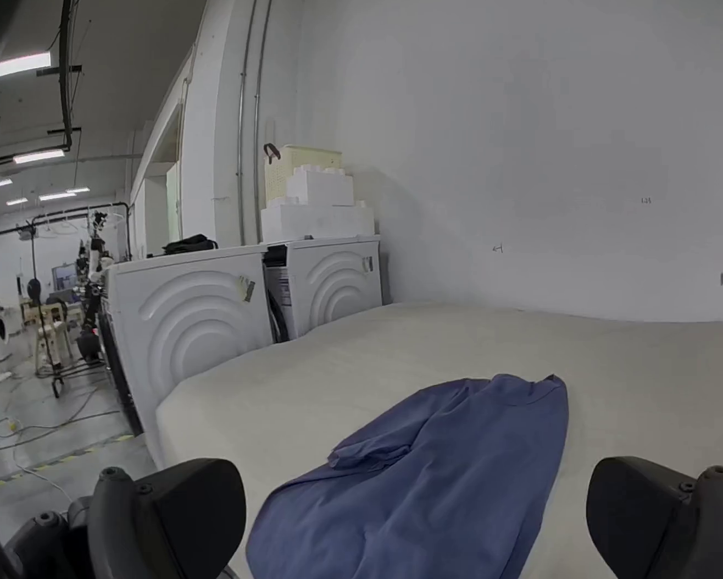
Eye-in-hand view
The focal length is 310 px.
1. ok so pixel 374,109 and pixel 498,568, which one is further away from the camera in this shot
A. pixel 374,109
B. pixel 498,568
A
2. What distance is pixel 445,301 from the camera at?
A. 1.5 m
B. 0.9 m
A
3. Looking at this photo, what's the depth of pixel 311,225?
A. 1.3 m
B. 0.8 m
A
